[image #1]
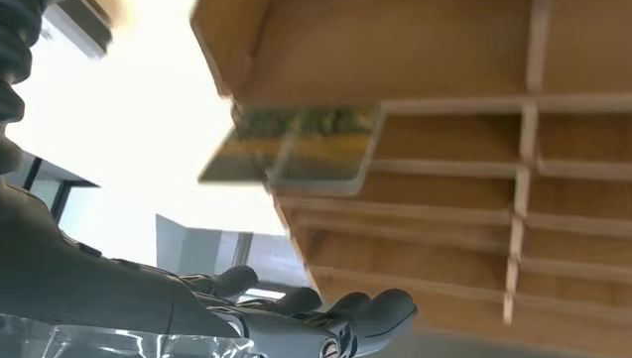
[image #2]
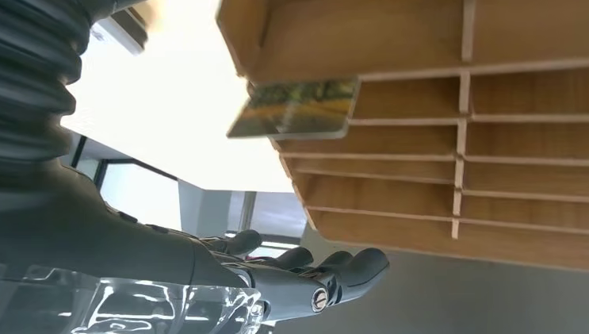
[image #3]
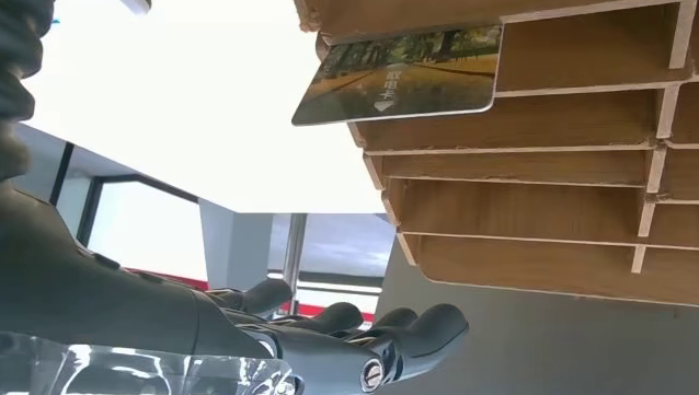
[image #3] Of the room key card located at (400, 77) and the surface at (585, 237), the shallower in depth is the room key card located at (400, 77).
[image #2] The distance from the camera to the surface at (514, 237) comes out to 20.1 cm.
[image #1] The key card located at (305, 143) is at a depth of 13.0 cm.
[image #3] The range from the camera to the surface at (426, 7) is 13.3 cm.
